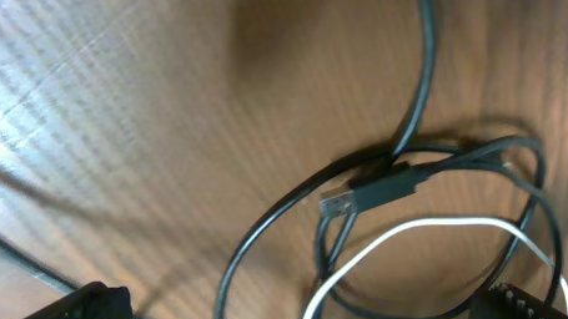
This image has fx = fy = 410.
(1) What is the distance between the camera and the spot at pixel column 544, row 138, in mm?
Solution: about 197mm
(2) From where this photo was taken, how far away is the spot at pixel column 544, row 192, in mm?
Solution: about 220mm
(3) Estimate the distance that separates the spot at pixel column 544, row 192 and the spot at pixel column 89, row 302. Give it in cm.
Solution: about 23.0cm
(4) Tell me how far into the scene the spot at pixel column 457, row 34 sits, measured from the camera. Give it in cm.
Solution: about 15.5cm
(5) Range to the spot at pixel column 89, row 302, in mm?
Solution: about 86mm
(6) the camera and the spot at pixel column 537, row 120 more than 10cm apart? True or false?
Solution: true
